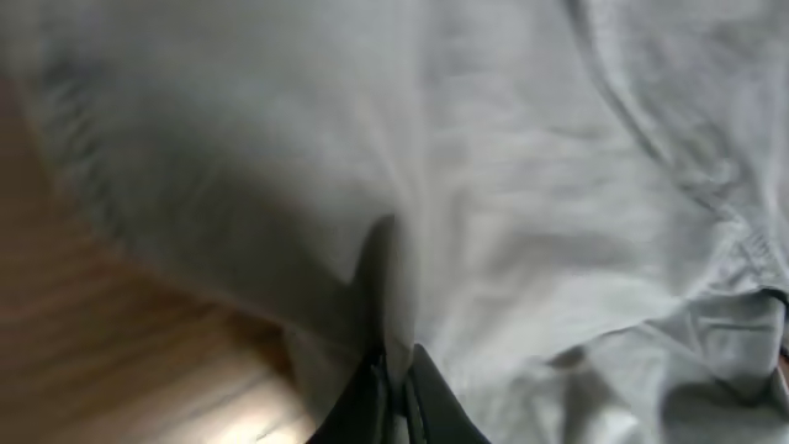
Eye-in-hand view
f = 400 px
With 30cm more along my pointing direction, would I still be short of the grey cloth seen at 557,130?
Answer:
No.
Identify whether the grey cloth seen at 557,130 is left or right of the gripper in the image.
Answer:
Right.
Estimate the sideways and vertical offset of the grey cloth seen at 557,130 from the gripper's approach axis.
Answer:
Right 7.4cm, up 2.9cm.
